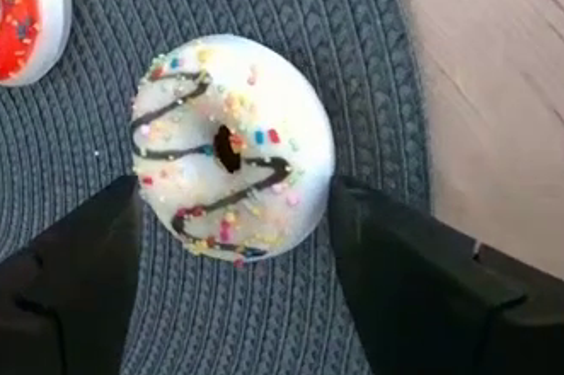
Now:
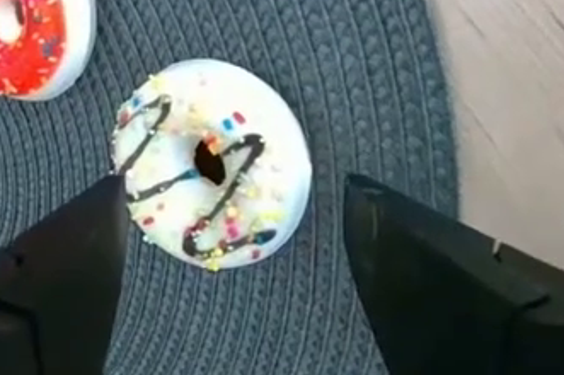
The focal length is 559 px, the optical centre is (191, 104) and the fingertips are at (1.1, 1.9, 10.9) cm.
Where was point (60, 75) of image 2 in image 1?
[37, 57]
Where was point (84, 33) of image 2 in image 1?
[58, 14]
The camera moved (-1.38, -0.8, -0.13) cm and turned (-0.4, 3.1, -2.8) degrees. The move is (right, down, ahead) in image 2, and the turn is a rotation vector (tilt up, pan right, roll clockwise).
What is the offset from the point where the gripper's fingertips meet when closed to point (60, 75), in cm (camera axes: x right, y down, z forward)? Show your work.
In image 1: (37, 57)
Lens distortion: small
Corrected for the turn = (37, 57) rotated by (0.4, -3.1, 2.8) degrees = (6, 44)
Parallax in x = 6 - 60 = -54 px
Pixels from centre = 6 - 191 = -185 px
Depth = (focal length × move right - pixels from centre × move ahead) / parallax = (559 × (-1.38) - (-185) × (-0.13)) / (-54) = (-771.42 - 24.05) / (-54) = -795.47 / (-54) = 14.7 cm
Right of the camera = (x - centre x) × depth / focal length = (60 - 191) × 14.7 / 559 = -3.4 cm
Down from the camera = (y - centre y) × depth / focal length = (75 - 104) × 14.7 / 559 = -0.8 cm
Offset = (right, down, depth) - fingertips = (-3.4, -0.8, 14.7) - (1.1, 1.9, 10.9) = (-4.5, -2.7, 3.8) cm
Between the fingers? no
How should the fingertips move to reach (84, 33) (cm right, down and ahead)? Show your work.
In image 1: (58, 14)
Lens distortion: small
Corrected for the turn = (58, 14) rotated by (0.4, -3.1, 2.8) degrees = (30, 1)
Parallax in x = 30 - 84 = -54 px
Pixels from centre = 30 - 191 = -161 px
Depth = (focal length × move right - pixels from centre × move ahead) / parallax = (559 × (-1.38) - (-161) × (-0.13)) / (-54) = (-771.42 - 20.93) / (-54) = -792.35 / (-54) = 14.7 cm
Right of the camera = (x - centre x) × depth / focal length = (84 - 191) × 14.7 / 559 = -2.8 cm
Down from the camera = (y - centre y) × depth / focal length = (33 - 104) × 14.7 / 559 = -1.9 cm
Offset = (right, down, depth) - fingertips = (-2.8, -1.9, 14.7) - (1.1, 1.9, 10.9) = (-3.9, -3.8, 3.8) cm
Between the fingers? no
